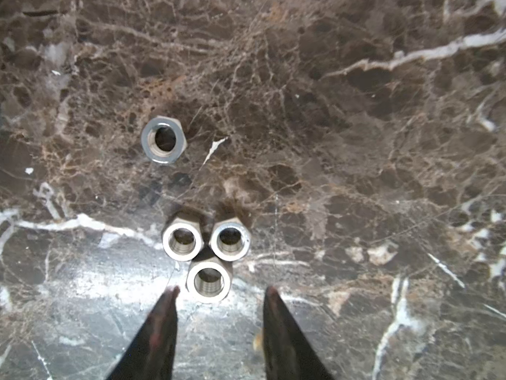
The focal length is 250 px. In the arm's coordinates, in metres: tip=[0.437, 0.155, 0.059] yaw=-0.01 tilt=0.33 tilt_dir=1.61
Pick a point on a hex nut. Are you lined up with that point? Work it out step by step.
Hex nut: at (181, 237)
Spot straight below the gripper: (221, 257)
Gap right in the image ≈ -0.022 m
Gap up in the image ≈ 0.007 m
Image right, in the arm's axes = (cos(yaw), sin(yaw)) = (cos(-0.01), sin(-0.01)) = (1.000, -0.010)
Image up, in the arm's axes = (-sin(yaw), cos(yaw)) = (0.010, 1.000)
Move = gap right · image right + gap up · image up = -0.022 · (1.000, -0.010) + 0.007 · (0.010, 1.000) = (-0.022, 0.007) m
Target = tip + move = (0.437, 0.155) + (-0.022, 0.007) = (0.415, 0.162) m
Length of the move = √((-0.022)² + 0.007²) = 0.023 m
Lined up (within 0.02 m)? 0.023 ≥ 0.02, so no
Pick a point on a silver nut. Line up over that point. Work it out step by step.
Silver nut: at (162, 131)
Spot straight below the gripper: (221, 257)
Gap right in the image ≈ -0.032 m
Gap up in the image ≈ 0.062 m
Image right, in the arm's axes = (cos(yaw), sin(yaw)) = (cos(-0.01), sin(-0.01)) = (1.000, -0.010)
Image up, in the arm's axes = (-sin(yaw), cos(yaw)) = (0.010, 1.000)
Move = gap right · image right + gap up · image up = -0.032 · (1.000, -0.010) + 0.062 · (0.010, 1.000) = (-0.031, 0.062) m
Target = tip + move = (0.437, 0.155) + (-0.031, 0.062) = (0.406, 0.217) m
Length of the move = √((-0.031)² + 0.062²) = 0.069 m
Lined up before moving (within 0.02 m)? 0.069 ≥ 0.02, so no
